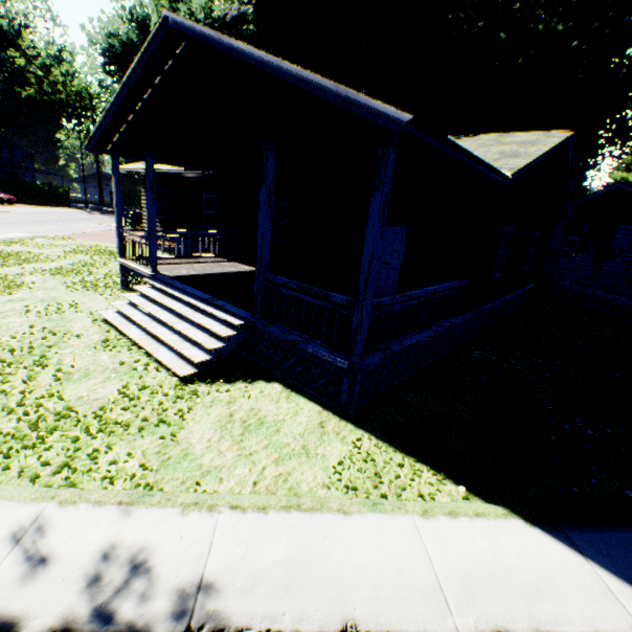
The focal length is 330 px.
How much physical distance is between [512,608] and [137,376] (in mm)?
6383

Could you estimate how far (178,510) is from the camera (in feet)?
12.1

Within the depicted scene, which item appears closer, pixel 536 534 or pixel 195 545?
pixel 195 545

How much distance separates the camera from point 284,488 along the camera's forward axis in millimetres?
4241

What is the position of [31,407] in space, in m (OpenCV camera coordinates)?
(-4.40, 1.42, 5.21)

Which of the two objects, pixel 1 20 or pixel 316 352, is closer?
pixel 316 352

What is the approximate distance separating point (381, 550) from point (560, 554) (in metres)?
2.01

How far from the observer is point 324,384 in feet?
22.6

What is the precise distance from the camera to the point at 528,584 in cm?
331

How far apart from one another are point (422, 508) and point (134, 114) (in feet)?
37.2

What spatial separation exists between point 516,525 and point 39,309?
11565mm

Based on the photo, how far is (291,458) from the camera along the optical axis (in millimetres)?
4752

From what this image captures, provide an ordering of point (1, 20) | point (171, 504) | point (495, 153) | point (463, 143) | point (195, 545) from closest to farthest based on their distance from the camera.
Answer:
1. point (195, 545)
2. point (171, 504)
3. point (495, 153)
4. point (463, 143)
5. point (1, 20)

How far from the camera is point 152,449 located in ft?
15.2

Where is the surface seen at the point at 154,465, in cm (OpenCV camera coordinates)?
(-211, 195, 437)

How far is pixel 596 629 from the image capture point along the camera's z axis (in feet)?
9.81

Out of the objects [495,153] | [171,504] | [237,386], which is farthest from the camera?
[495,153]

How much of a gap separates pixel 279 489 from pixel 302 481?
0.32m

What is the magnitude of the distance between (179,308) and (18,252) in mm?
13252

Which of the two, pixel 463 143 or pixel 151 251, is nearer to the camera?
pixel 151 251

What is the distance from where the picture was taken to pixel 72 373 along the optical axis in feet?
20.6

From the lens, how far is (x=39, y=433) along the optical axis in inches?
183

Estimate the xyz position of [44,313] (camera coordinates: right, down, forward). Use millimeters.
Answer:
(-7235, -62, 8944)
